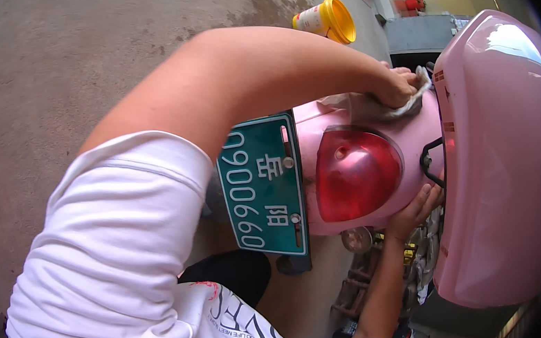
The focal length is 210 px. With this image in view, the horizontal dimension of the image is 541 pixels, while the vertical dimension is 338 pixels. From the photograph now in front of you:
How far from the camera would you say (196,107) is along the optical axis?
0.315 feet

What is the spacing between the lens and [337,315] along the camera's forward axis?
6.629 feet

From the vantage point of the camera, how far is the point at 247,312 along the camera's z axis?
24.7 centimetres

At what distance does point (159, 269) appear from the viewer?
7.6cm

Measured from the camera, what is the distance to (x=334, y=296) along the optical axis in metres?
1.771

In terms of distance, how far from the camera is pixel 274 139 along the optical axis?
0.875 ft
